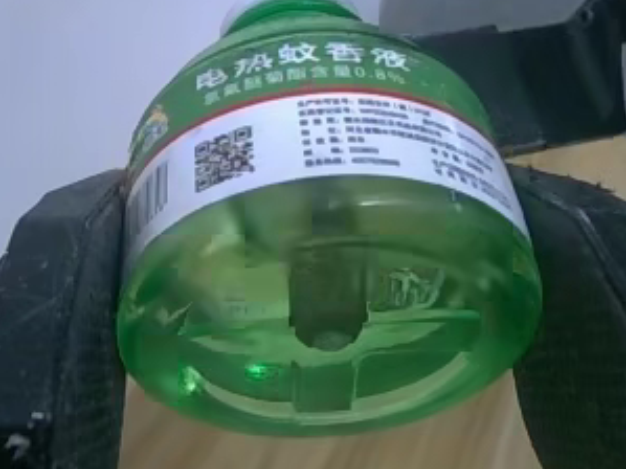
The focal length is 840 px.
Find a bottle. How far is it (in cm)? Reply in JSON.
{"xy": [329, 239], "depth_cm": 7.2}
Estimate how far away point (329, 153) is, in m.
0.073
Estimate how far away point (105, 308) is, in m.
0.078
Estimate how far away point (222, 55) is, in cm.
8.7
